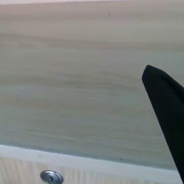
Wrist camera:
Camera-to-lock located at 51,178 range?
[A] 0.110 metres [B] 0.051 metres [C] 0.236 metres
C
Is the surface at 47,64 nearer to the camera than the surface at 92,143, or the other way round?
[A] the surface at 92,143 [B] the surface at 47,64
A
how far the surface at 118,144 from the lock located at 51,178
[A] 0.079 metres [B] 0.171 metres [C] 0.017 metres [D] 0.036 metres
A
